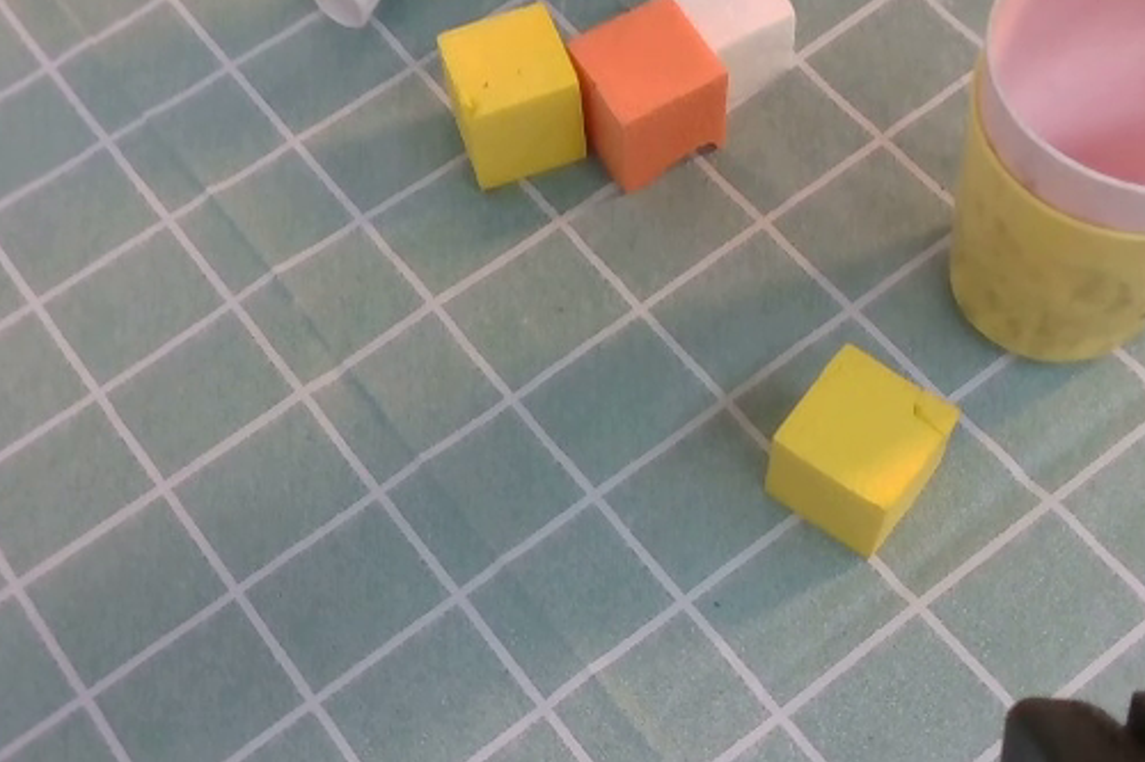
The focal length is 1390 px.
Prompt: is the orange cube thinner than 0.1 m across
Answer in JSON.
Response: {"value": true}

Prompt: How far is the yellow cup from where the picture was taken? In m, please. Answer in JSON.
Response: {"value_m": 0.343}

